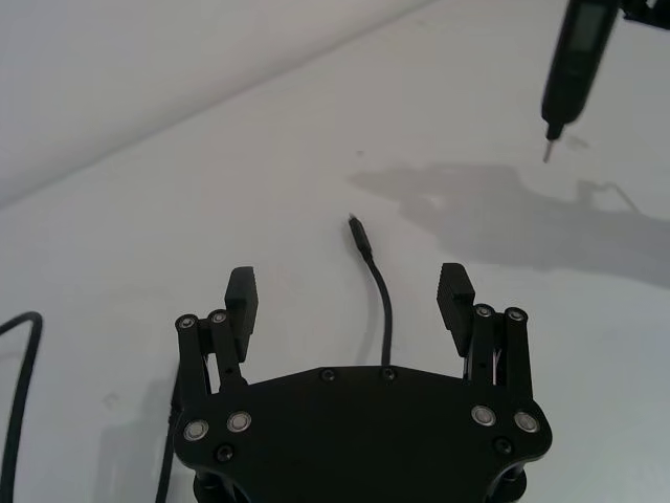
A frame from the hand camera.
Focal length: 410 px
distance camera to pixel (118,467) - 233 millimetres
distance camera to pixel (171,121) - 453 millimetres
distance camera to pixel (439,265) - 285 millimetres
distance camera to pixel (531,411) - 99 millimetres
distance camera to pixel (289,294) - 294 millimetres
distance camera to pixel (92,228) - 365 millimetres
